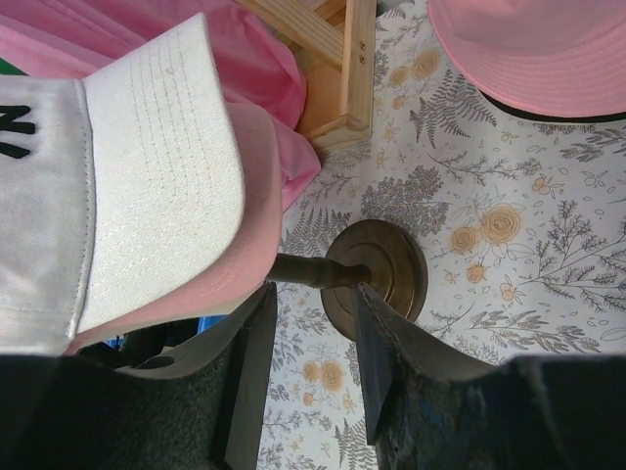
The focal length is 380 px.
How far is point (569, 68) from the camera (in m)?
0.26
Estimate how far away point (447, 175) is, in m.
0.44
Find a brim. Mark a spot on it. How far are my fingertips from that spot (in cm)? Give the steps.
Where the fingertips would meet: pixel (314, 287), depth: about 14.9 cm
Brim: pixel (170, 191), depth: about 17.8 cm
Forward = object depth - fingertip depth = 17.8 - 14.9 = 2.9 cm
Right of the fingertips: about -6.7 cm
Down from the fingertips: about -4.1 cm
Total distance = sqrt(forward^2 + right^2 + down^2) = sqrt(2.9^2 + (-6.7)^2 + (-4.1)^2) = 8.4 cm
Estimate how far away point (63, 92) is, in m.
0.20
